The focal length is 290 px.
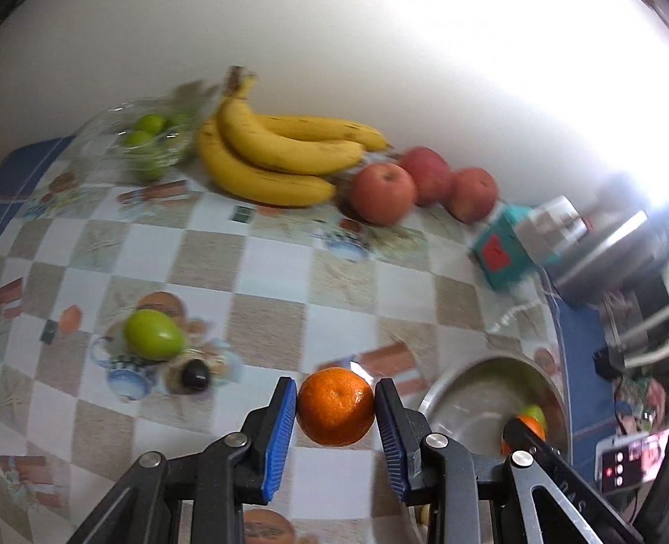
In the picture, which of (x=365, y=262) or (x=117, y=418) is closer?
(x=117, y=418)

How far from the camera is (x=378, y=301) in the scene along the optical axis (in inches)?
10.89

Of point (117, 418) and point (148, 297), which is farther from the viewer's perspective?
point (148, 297)

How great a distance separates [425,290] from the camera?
29.8 centimetres

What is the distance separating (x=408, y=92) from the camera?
32.2 centimetres

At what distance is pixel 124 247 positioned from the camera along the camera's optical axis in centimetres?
24.0

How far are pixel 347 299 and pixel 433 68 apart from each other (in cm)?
31.3

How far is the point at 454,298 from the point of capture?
303mm

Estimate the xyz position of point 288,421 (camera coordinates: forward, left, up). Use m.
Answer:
(0.093, 0.017, -0.053)

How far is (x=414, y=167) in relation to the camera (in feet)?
1.10

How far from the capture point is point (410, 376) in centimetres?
24.5

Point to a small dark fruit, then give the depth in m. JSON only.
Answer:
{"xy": [195, 376], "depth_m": 0.187}

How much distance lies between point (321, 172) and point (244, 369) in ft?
0.68

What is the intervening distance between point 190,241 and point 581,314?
0.59 meters

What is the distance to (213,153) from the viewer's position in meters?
0.28

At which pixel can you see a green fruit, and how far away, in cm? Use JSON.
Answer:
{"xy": [152, 334], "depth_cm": 18.2}

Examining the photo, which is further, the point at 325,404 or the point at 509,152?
the point at 509,152

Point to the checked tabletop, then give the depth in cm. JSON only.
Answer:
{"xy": [256, 278], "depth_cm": 25.7}

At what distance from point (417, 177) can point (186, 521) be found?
1.372 feet

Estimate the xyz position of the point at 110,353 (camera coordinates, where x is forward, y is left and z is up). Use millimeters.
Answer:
(190, 196, -63)
